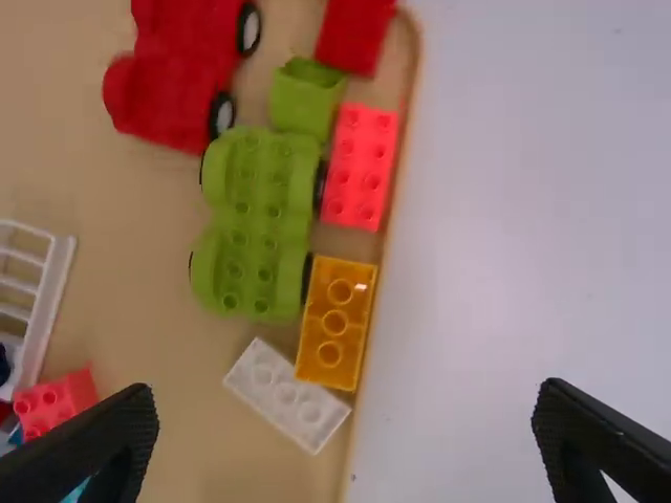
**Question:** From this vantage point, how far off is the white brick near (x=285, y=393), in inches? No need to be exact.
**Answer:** Estimated at 9 in.

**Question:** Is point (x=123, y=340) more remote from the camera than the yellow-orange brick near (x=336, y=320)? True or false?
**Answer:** true

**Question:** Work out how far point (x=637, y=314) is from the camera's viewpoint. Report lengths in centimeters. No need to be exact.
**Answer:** The camera is 22 cm from point (x=637, y=314).

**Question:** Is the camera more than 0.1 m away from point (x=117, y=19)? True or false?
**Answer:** true

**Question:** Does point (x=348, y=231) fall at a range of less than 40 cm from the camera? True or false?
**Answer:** true

